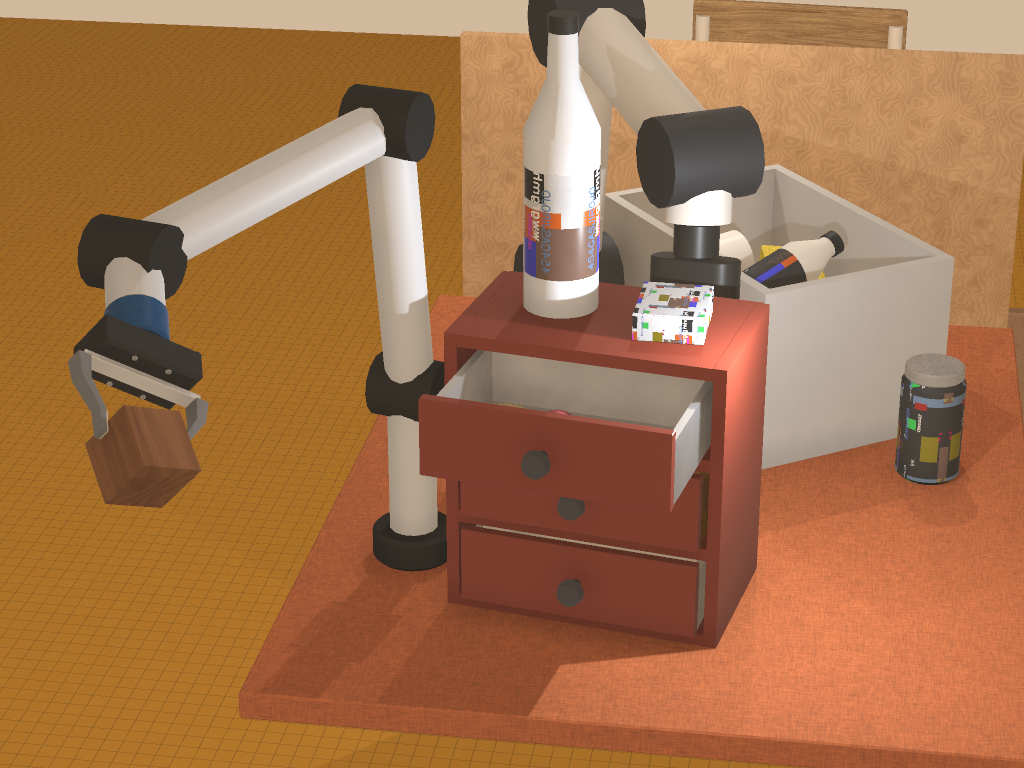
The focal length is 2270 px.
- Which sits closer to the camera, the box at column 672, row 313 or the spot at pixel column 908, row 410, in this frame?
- the box at column 672, row 313
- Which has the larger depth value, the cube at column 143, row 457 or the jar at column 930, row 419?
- the jar
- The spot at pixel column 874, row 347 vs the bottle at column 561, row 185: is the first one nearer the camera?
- no
